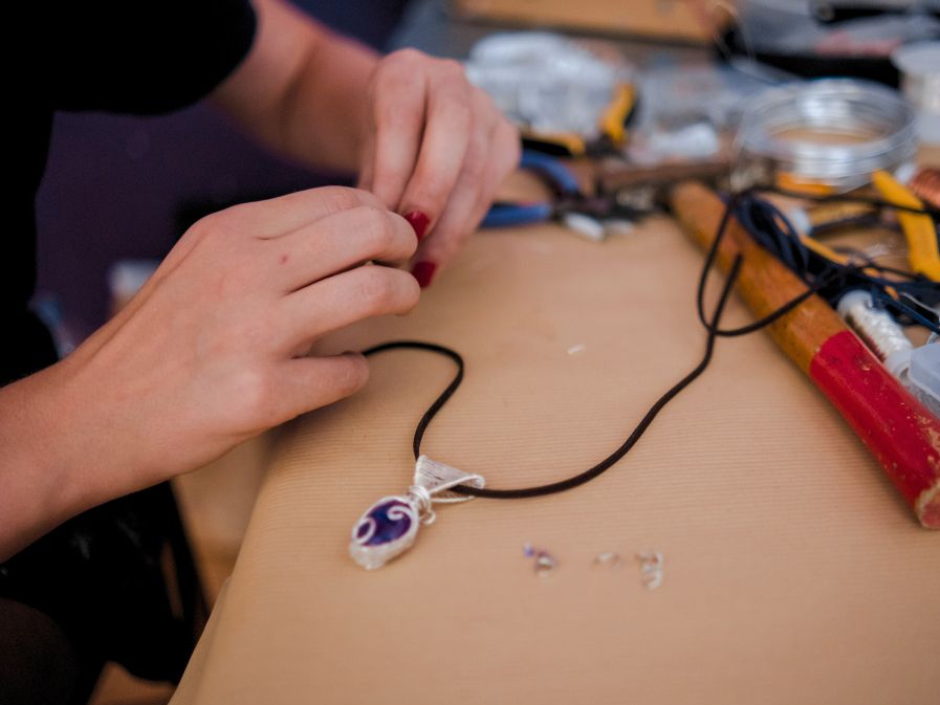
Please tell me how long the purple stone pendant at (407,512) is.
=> around 49 millimeters
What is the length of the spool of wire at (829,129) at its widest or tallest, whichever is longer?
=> around 107 millimeters
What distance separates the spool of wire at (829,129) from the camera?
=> around 621 millimeters
